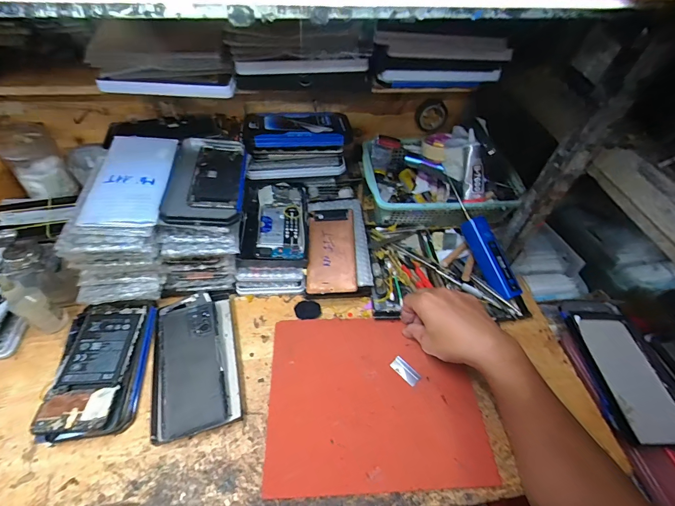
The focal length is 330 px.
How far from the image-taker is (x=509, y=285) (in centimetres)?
47.8

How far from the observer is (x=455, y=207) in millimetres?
534

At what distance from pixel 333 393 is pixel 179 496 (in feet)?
0.614

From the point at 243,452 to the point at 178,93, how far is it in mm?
466

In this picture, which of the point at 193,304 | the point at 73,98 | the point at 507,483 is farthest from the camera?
the point at 73,98

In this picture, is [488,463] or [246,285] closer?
[488,463]

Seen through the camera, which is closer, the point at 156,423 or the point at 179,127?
the point at 156,423

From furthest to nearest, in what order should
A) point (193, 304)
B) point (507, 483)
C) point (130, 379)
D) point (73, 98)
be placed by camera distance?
point (73, 98) → point (193, 304) → point (130, 379) → point (507, 483)

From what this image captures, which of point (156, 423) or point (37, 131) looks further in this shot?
point (37, 131)

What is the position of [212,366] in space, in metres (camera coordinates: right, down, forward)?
(-0.157, 0.143, 0.417)

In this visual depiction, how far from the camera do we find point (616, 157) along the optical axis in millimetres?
355

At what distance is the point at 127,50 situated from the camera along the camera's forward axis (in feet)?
1.365

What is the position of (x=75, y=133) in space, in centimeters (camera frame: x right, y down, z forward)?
(-43.6, -19.8, 55.2)

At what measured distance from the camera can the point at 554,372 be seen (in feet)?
1.410

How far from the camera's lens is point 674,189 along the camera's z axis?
310 mm

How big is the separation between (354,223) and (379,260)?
0.072 m

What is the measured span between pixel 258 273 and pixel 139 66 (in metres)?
0.309

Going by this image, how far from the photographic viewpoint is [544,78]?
461 millimetres

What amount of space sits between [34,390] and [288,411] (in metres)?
0.304

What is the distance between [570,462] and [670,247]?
22.1cm

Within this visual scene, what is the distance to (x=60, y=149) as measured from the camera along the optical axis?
55.6cm

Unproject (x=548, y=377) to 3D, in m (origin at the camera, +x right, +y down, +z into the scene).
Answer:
(0.272, 0.160, 0.428)

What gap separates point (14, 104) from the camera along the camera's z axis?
20.03 inches
